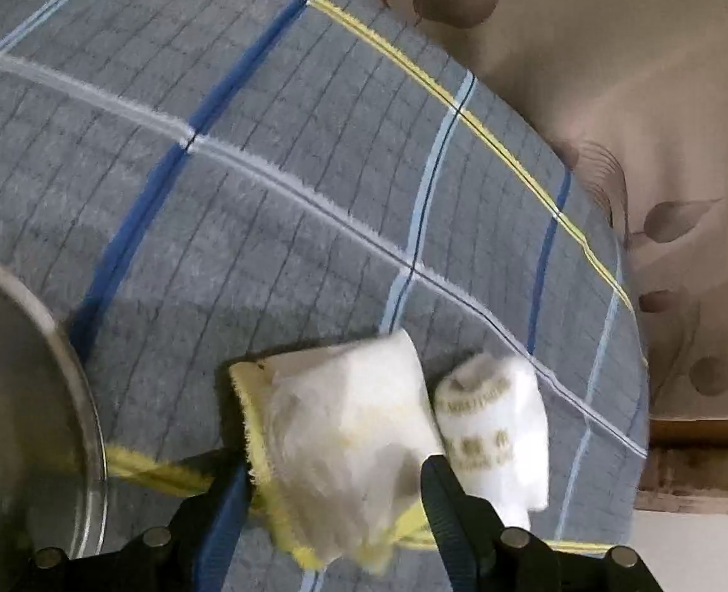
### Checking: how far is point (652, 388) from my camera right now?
445 millimetres

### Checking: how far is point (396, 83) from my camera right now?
182 millimetres

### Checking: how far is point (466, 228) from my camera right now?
196 millimetres

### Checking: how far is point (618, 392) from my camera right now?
290 millimetres

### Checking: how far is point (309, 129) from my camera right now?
152 millimetres

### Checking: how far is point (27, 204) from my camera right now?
87 millimetres

